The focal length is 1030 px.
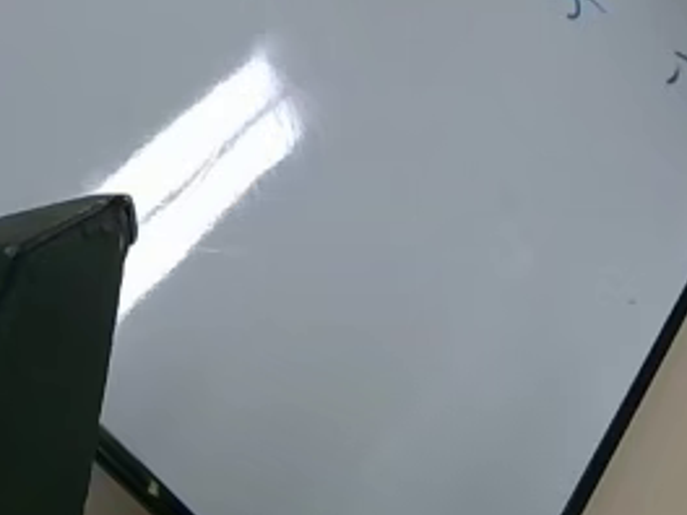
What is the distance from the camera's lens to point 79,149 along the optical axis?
0.236m

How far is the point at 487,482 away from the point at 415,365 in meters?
0.033

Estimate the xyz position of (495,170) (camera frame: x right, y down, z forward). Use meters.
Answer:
(0.043, -0.025, 0.288)

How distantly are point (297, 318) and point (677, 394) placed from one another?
115mm

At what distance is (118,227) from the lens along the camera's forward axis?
102 millimetres

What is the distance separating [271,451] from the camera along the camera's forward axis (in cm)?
23.0

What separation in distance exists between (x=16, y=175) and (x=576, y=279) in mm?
152

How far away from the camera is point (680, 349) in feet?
0.972

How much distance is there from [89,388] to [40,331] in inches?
0.53

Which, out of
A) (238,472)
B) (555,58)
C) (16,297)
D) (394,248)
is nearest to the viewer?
(16,297)

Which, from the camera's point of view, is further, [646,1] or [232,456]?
[646,1]

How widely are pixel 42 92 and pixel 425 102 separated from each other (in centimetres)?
10.5

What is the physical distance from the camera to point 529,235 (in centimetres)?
28.4

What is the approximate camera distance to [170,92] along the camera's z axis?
25.2cm

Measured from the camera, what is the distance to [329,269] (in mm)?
253

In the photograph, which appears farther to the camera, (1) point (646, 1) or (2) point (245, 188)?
(1) point (646, 1)

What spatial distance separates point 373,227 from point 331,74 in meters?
0.045

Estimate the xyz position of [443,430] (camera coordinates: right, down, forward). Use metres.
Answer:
(0.024, 0.042, 0.251)

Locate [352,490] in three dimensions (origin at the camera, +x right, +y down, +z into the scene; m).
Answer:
(0.002, 0.052, 0.235)

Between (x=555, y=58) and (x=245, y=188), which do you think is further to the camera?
(x=555, y=58)

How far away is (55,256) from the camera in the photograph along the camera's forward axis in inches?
3.29

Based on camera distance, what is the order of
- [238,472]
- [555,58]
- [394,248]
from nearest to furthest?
[238,472]
[394,248]
[555,58]

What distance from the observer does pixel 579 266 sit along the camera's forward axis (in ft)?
0.943
